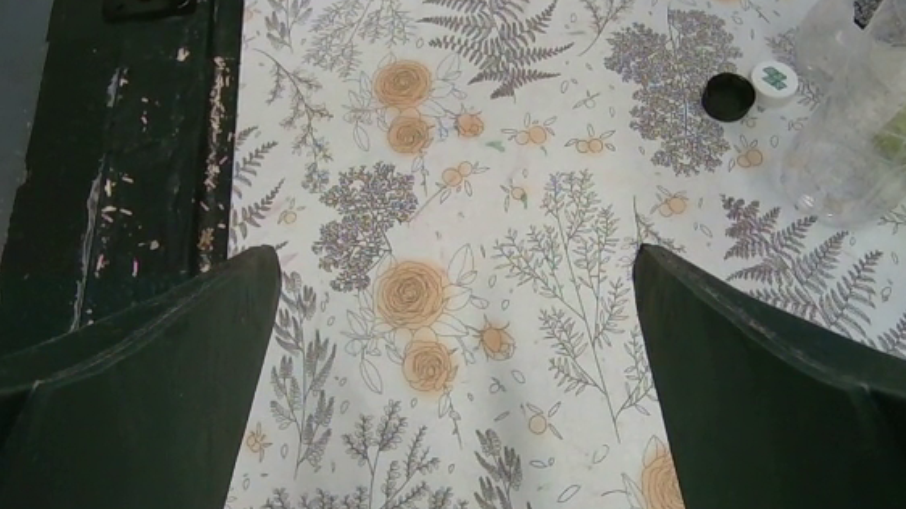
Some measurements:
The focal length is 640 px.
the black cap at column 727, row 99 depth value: 15.7 inches
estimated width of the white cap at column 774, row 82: 1.1 inches
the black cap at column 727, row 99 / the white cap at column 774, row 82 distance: 1.2 inches
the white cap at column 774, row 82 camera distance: 15.5 inches
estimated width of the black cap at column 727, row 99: 1.2 inches
